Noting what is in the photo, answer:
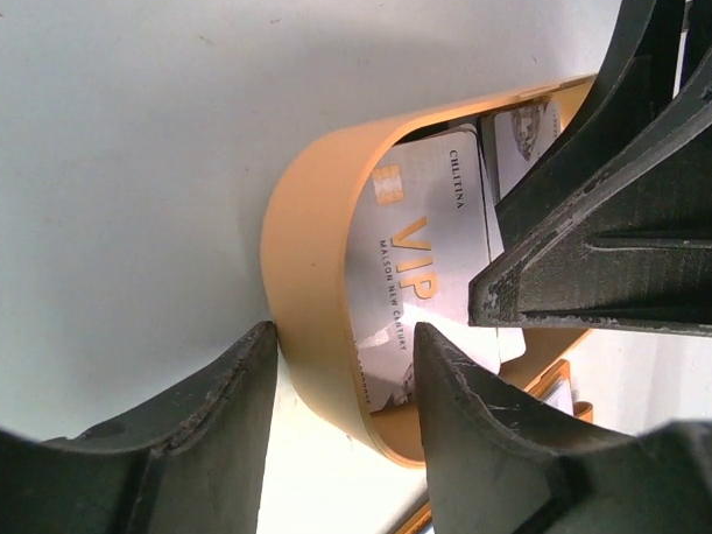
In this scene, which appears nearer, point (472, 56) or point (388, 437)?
point (388, 437)

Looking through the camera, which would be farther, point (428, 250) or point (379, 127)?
point (428, 250)

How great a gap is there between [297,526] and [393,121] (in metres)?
0.136

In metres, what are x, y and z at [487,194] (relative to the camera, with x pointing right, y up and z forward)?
(0.044, 0.024, 0.166)

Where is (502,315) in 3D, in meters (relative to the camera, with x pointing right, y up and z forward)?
(0.040, -0.013, 0.136)

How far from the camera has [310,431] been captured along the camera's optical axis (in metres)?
0.169

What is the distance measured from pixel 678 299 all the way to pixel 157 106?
14.6 centimetres

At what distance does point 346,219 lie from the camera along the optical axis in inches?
4.48

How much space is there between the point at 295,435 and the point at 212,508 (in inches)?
3.50

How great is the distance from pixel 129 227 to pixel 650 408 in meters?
0.423

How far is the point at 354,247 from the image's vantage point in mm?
145

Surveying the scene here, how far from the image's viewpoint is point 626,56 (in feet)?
0.540

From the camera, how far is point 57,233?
0.113 m

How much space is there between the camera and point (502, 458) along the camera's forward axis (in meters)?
0.062

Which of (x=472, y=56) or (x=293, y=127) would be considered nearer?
(x=293, y=127)

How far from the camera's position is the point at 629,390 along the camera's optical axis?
365mm

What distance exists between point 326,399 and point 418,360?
2.7 centimetres

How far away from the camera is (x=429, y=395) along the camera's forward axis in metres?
0.117

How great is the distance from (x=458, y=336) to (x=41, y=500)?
0.469 ft

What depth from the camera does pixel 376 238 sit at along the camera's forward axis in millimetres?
148

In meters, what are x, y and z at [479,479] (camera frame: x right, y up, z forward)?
(0.018, -0.031, 0.073)

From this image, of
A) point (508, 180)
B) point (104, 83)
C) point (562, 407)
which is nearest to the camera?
point (104, 83)

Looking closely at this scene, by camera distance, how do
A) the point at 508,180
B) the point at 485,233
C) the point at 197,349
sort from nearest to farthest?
the point at 197,349
the point at 485,233
the point at 508,180
